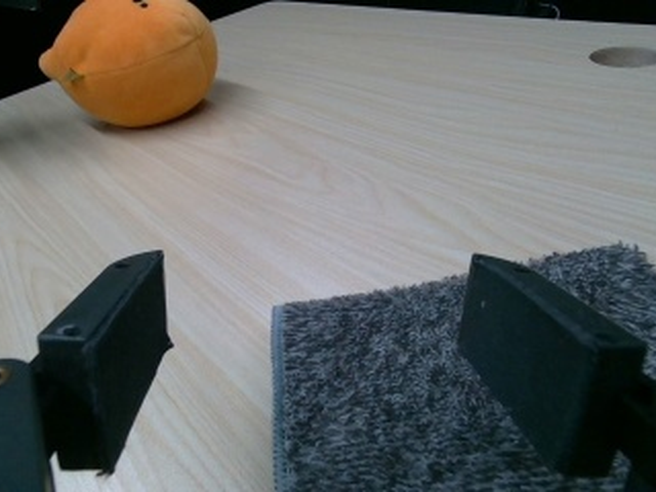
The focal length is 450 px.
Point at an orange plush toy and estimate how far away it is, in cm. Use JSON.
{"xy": [130, 58], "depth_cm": 36.0}
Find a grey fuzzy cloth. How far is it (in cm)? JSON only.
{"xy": [392, 423], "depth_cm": 14.3}
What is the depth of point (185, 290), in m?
0.233
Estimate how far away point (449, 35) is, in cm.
47.2
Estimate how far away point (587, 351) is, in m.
0.065
